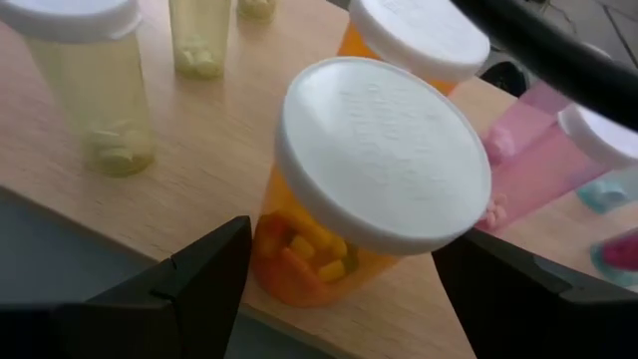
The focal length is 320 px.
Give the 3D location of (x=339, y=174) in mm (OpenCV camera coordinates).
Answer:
(4, -1, 54)

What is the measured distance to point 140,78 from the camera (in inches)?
3.62

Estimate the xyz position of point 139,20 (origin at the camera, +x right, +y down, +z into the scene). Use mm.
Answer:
(-42, -37, 76)

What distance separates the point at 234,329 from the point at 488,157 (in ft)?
0.498

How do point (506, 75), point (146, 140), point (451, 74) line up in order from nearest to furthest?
point (451, 74) → point (146, 140) → point (506, 75)

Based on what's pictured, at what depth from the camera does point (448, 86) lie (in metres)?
0.095

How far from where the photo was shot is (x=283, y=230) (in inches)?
2.95

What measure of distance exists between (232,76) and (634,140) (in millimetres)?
155

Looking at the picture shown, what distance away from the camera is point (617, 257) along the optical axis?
149 mm

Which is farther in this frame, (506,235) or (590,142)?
(506,235)

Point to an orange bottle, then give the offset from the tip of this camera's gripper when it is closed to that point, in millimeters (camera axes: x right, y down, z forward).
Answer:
[343,208], offset (-7, -14, -59)

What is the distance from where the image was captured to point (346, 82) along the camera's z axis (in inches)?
2.72

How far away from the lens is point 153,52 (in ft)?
0.479

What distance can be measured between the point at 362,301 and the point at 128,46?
10.3cm

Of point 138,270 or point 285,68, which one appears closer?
point 138,270

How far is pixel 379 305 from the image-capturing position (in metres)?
0.113

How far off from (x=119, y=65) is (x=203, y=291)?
0.193 ft

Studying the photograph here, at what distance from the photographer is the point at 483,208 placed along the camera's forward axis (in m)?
0.060
